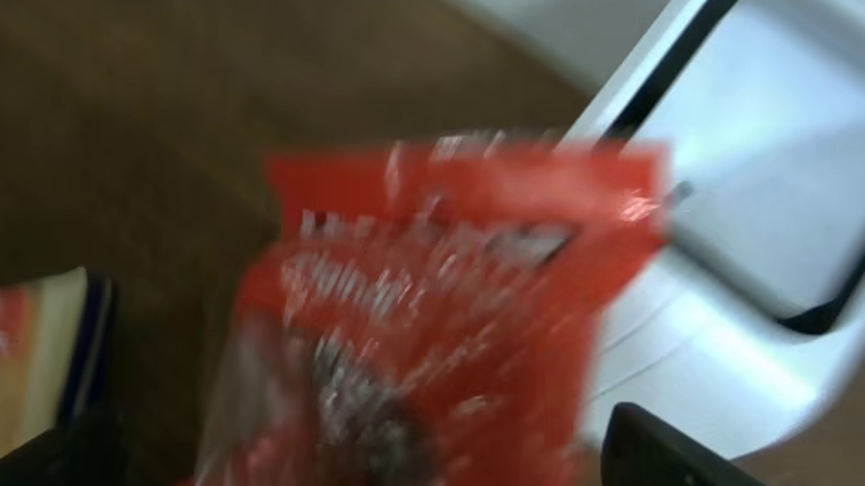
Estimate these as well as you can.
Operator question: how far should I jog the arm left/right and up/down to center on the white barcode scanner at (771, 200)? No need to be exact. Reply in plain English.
4 inches right and 0 inches up in the tool frame.
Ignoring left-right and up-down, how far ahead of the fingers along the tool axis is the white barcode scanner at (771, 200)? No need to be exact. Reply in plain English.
Something like 3 inches.
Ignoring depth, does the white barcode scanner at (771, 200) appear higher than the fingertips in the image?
Yes.
